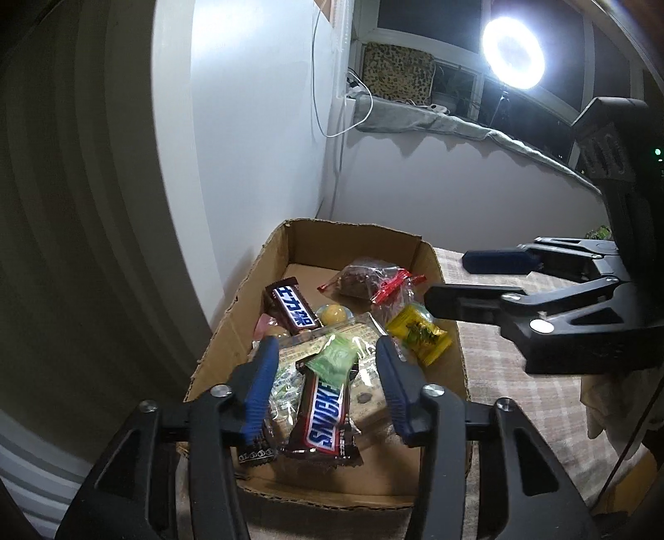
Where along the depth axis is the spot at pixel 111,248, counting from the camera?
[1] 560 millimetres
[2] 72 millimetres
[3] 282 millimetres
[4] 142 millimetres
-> 4
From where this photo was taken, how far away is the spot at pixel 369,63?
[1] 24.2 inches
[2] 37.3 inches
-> 2
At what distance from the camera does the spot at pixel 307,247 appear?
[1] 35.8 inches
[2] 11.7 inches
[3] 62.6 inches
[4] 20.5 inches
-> 2
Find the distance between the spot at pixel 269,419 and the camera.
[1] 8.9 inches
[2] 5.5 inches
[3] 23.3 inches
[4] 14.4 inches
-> 2
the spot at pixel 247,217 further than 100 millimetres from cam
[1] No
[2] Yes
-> 2
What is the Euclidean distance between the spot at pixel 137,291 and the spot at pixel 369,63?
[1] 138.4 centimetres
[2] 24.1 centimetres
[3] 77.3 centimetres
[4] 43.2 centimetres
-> 1
